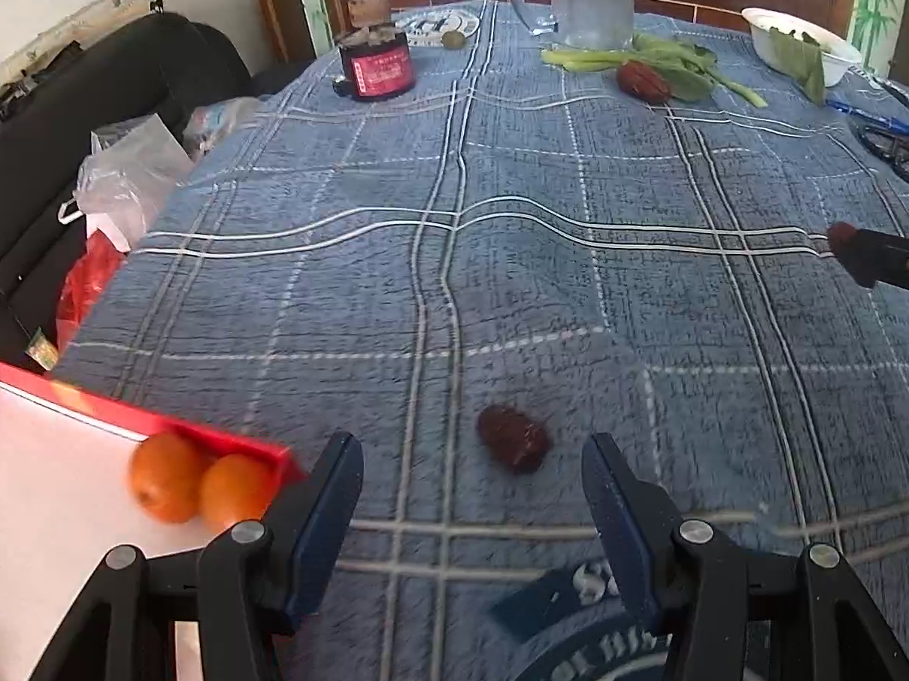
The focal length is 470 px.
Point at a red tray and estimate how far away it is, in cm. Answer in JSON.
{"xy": [101, 407], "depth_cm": 14.6}
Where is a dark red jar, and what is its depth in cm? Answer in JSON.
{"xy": [376, 68], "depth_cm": 33.3}
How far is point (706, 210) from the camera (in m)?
0.229
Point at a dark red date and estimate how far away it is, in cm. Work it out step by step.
Pixel: (511, 438)
Opposite edges: (476, 420), (545, 458)
Span in the image = √((545 - 476)² + (458 - 420)²) = 79 px
Actual span ≈ 2.7 cm
Distance = focal length · actual span / span in the image = 470 · 2.7 / 79 = 16.1 cm
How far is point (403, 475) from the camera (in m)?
0.154
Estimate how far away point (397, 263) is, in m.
0.220
